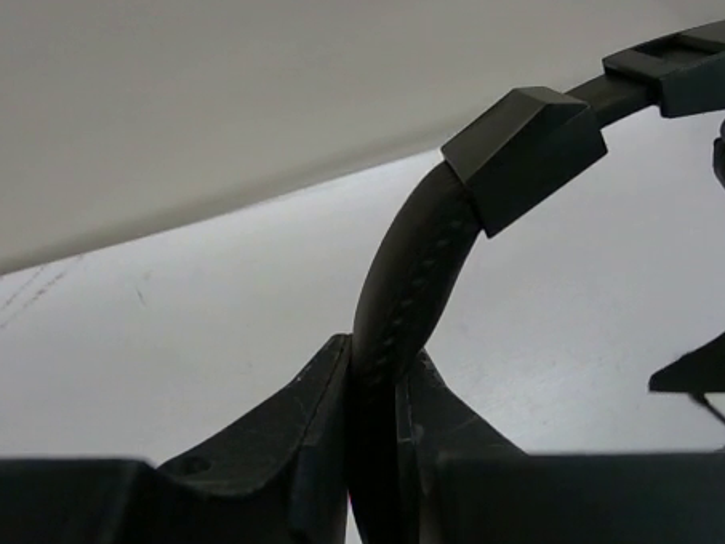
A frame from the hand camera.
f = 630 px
quick check: the surface at (218, 212) or the surface at (234, 71) closer to cam? Format: JSON
Answer:
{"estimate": "surface at (234, 71)"}
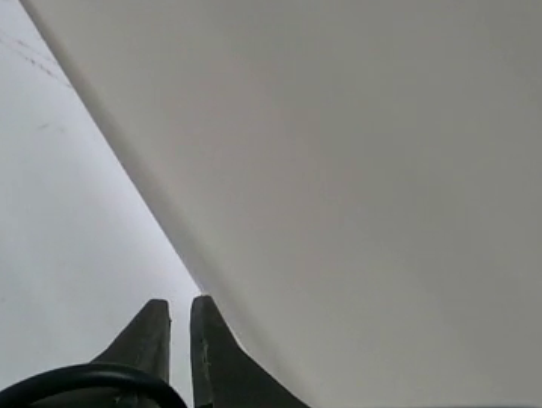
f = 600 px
quick check: the surface at (370, 44) or the surface at (240, 183) closer to cam? Format: JSON
Answer:
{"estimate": "surface at (370, 44)"}
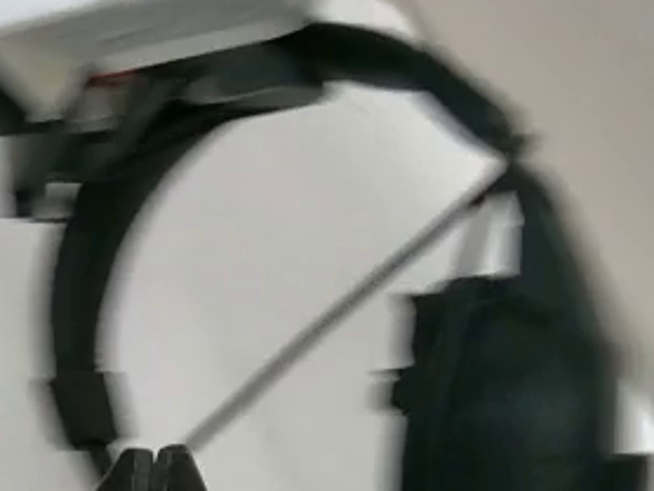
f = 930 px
quick check: the surface at (3, 362) or the surface at (434, 426) closer to cam? Format: JSON
Answer:
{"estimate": "surface at (434, 426)"}
